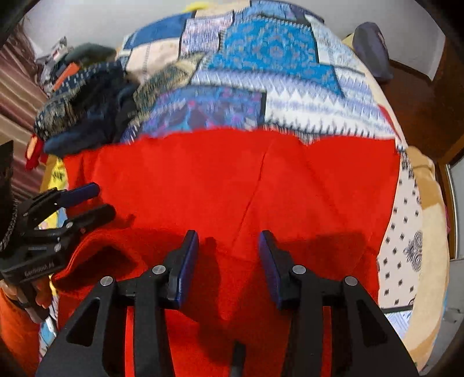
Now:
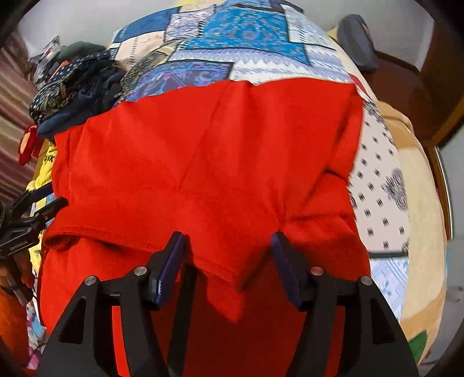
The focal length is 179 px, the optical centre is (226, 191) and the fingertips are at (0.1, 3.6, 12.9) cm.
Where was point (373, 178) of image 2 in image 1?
[398, 243]
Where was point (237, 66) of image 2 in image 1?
[271, 99]
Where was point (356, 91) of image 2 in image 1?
[396, 147]
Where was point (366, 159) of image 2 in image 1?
[395, 223]
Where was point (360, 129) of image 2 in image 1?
[395, 191]
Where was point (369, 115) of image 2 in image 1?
[402, 171]
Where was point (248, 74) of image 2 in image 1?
[284, 109]
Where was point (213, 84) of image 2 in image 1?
[255, 131]
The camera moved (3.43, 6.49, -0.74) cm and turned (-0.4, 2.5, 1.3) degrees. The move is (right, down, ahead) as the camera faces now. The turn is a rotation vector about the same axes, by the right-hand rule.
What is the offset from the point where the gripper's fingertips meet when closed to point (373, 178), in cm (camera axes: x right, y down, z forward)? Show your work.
Same point in image 1: (398, 243)
Lens distortion: too large to triangulate
Estimated depth ≈ 13.6 cm
Right of the camera ≈ 14.9 cm
Down from the camera ≈ -1.3 cm
Offset = (right, down, depth) - fingertips = (14.9, -1.3, 13.6) - (0.1, 3.6, 12.9) = (14.8, -4.9, 0.7) cm
Would the fingertips close on that exact spot? no
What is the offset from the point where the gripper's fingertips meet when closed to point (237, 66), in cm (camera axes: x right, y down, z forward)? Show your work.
Same point in image 1: (271, 99)
Lens distortion: too large to triangulate
Estimated depth ≈ 24.1 cm
Right of the camera ≈ 1.9 cm
Down from the camera ≈ -20.4 cm
Offset = (right, down, depth) - fingertips = (1.9, -20.4, 24.1) - (0.1, 3.6, 12.9) = (1.8, -24.0, 11.2) cm
Would the fingertips close on that exact spot? no
